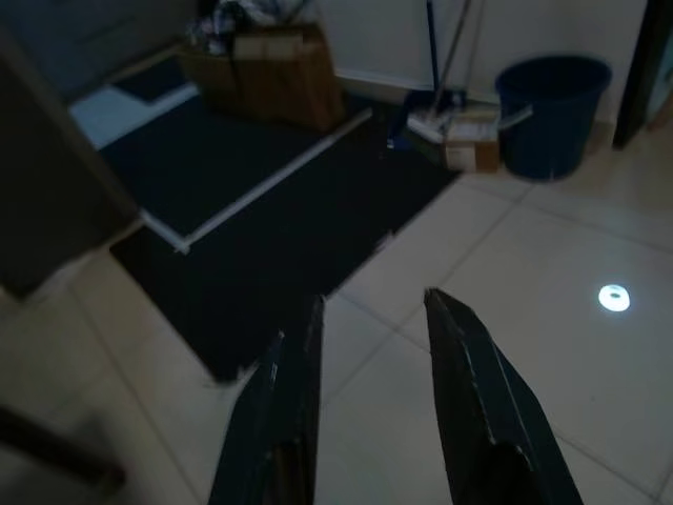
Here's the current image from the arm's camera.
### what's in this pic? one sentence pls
A dim view past two dark gripper fingers of a tiled floor with black matting, a cardboard box, a bucket and some cleaning tools by the wall.

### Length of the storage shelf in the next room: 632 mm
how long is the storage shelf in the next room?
632 mm

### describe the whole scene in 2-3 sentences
Two dark gripper fingers point out over a pale tiled floor in a dimly lit room. Black matting with pale strips covers part of the floor on the left, with a cardboard box on it near the wall. A blue bucket, long-handled cleaning tools and a small carton stand against the wall, and a bright round spot shows on the tiles at the right.

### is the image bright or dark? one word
Dark

### Of the two, the small carton located at (470, 154) and the spot at (183, 360), which is closest to the camera? Reply in plain English.
Between the small carton located at (470, 154) and the spot at (183, 360), the one that comes first in depth is the spot at (183, 360).

### From where this photo was taken, how far away is the blue bucket located at (552, 110)? Reply in plain English.
Relative to the camera, the blue bucket located at (552, 110) sits at a depth of 1.012 m.

### How far apart, point to point, are the spot at (145, 437) and the spot at (645, 92)? Reply in plain English.
Measured point to point, the spot at (145, 437) and the spot at (645, 92) are 1.475 m apart.

